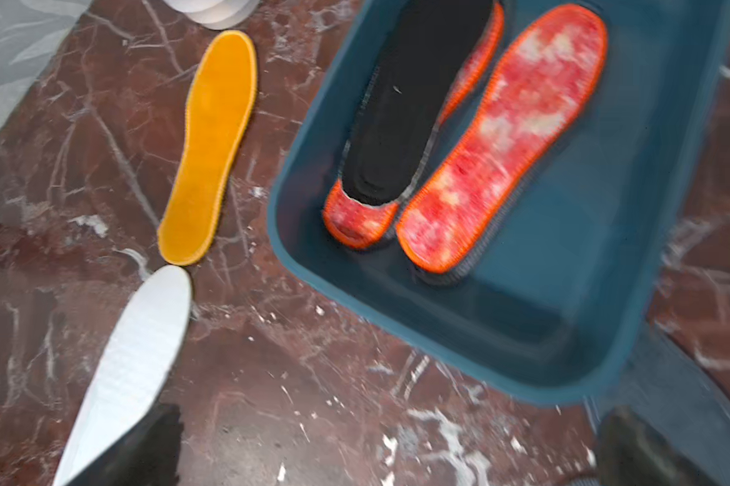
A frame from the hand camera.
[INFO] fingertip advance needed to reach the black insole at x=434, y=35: 0.32 metres
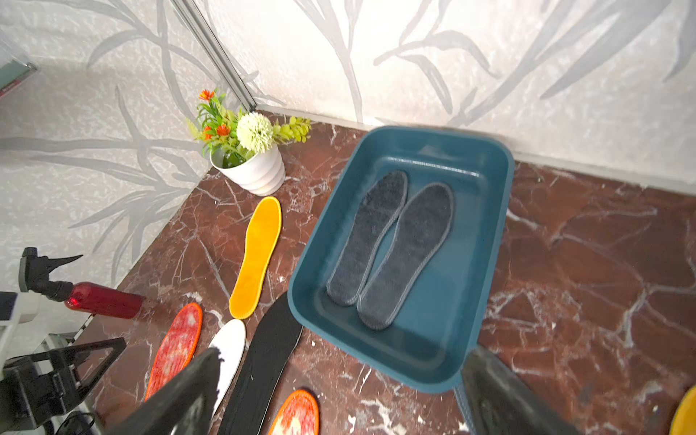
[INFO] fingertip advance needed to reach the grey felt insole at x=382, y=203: 0.35 metres
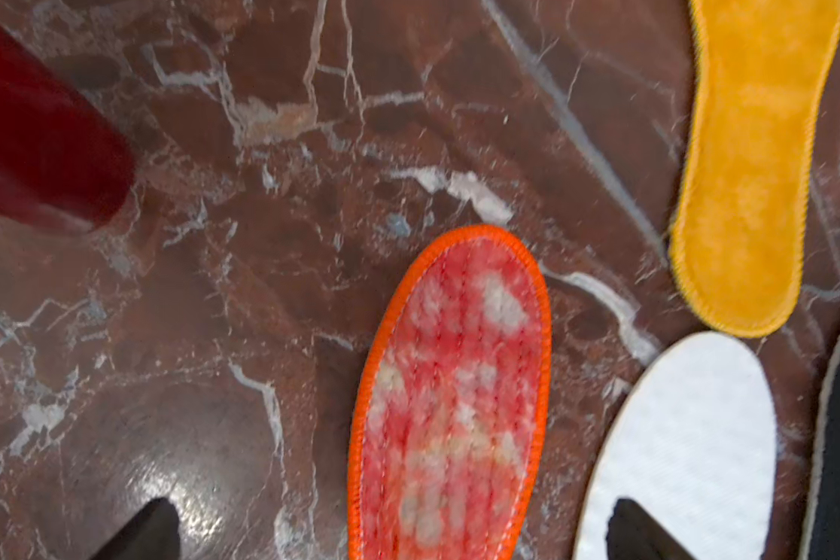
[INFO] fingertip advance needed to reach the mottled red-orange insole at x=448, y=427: 0.08 metres
